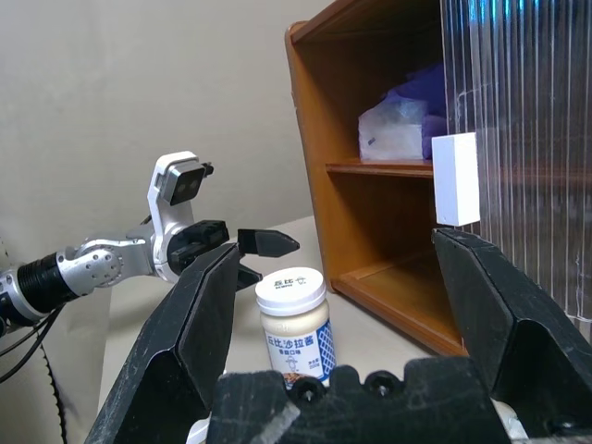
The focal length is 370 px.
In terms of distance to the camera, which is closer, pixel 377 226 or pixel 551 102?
pixel 551 102

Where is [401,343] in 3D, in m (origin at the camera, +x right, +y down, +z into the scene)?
(0.100, 0.112, 0.335)

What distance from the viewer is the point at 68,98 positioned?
0.86 metres

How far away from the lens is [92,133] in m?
0.89

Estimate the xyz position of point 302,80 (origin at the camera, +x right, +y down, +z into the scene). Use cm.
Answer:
(1.1, -15.3, 39.4)

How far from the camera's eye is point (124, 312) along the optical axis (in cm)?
45.6

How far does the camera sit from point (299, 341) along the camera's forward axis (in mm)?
265

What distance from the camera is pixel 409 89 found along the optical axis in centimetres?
33.7

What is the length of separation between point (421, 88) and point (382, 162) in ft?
0.25

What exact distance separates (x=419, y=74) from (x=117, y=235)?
34.5cm

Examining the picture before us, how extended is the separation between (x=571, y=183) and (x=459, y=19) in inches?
4.51

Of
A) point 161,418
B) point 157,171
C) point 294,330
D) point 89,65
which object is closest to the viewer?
point 161,418

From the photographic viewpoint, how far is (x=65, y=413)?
970 mm

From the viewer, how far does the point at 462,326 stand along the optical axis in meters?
0.09

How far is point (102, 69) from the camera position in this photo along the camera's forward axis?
34.28 inches

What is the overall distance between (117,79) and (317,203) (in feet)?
2.38

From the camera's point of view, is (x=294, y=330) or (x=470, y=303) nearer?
(x=470, y=303)

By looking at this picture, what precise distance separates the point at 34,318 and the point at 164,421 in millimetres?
411

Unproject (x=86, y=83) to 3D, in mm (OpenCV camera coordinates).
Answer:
(-496, -332, 867)

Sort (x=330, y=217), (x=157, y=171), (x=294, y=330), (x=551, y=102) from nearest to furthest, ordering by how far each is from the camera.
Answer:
(x=551, y=102)
(x=294, y=330)
(x=157, y=171)
(x=330, y=217)

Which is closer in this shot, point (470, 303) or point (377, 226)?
point (470, 303)

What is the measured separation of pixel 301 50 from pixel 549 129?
269mm

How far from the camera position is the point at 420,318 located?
0.33m
